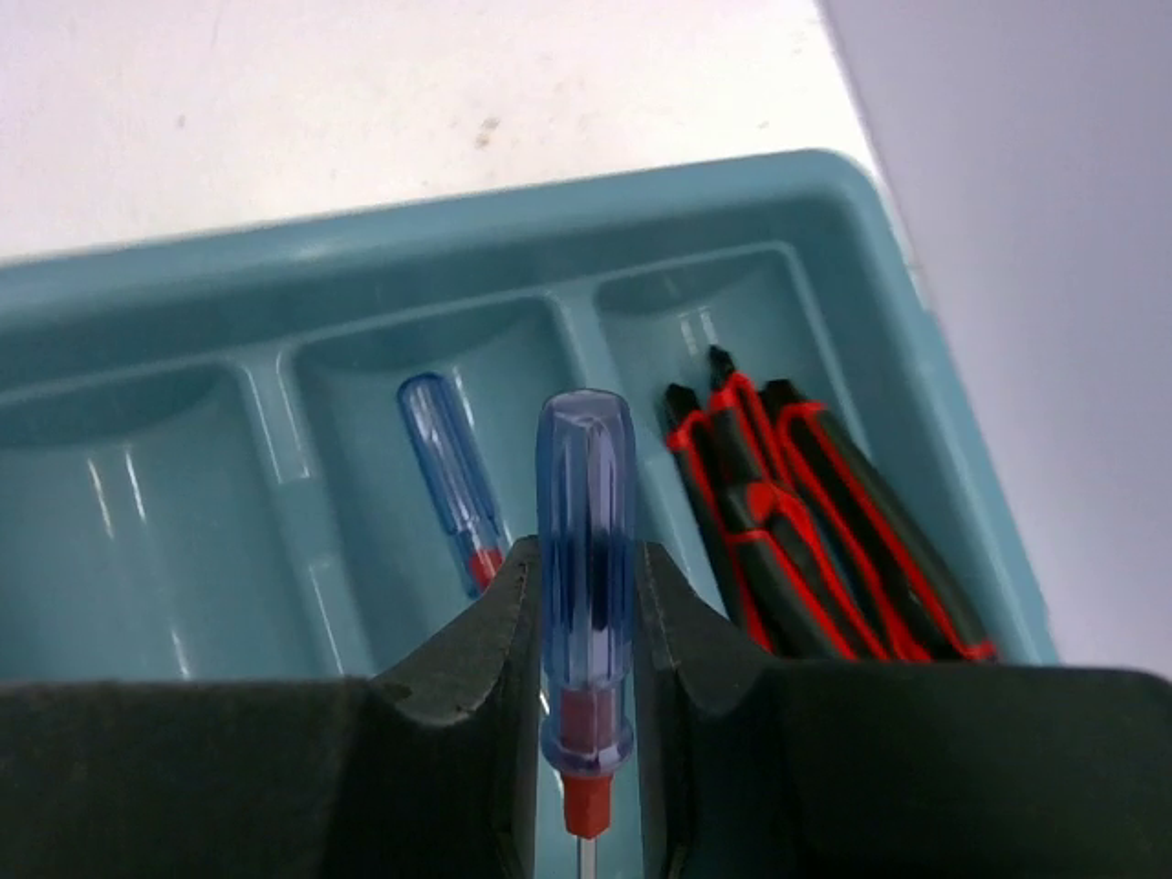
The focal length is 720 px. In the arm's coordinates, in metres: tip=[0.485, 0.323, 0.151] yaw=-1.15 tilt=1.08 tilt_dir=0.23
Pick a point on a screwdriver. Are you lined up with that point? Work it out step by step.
Screwdriver: at (583, 429)
Going straight down, the gripper lands at: (585, 557)
Gap right in the picture ≈ -0.007 m
Gap up in the picture ≈ 0.022 m
Picture right, in the arm's axes = (cos(yaw), sin(yaw)) = (cos(-1.15), sin(-1.15)) = (0.408, -0.913)
Picture up, in the arm's axes = (-sin(yaw), cos(yaw)) = (0.913, 0.408)
Move = gap right * picture right + gap up * picture up = -0.007 * (0.408, -0.913) + 0.022 * (0.913, 0.408) = (0.017, 0.015) m
Goal = tip + move = (0.485, 0.323) + (0.017, 0.015) = (0.502, 0.338) m
Length of the move = sqrt(0.017^2 + 0.015^2) = 0.023 m
Lined up (within 0.02 m)? 0.023 >= 0.02, so no
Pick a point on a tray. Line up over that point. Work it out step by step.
Tray: at (217, 513)
Going straight down, the gripper lands at: (585, 557)
Gap right in the picture ≈ -0.092 m
Gap up in the picture ≈ 0.022 m
Picture right, in the arm's axes = (cos(yaw), sin(yaw)) = (cos(-1.15), sin(-1.15)) = (0.408, -0.913)
Picture up, in the arm's axes = (-sin(yaw), cos(yaw)) = (0.913, 0.408)
Move = gap right * picture right + gap up * picture up = -0.092 * (0.408, -0.913) + 0.022 * (0.913, 0.408) = (-0.017, 0.093) m
Goal = tip + move = (0.485, 0.323) + (-0.017, 0.093) = (0.468, 0.416) m
Length of the move = sqrt((-0.017)^2 + 0.093^2) = 0.095 m
Lined up already (within 0.02 m)? 0.095 >= 0.02, so no
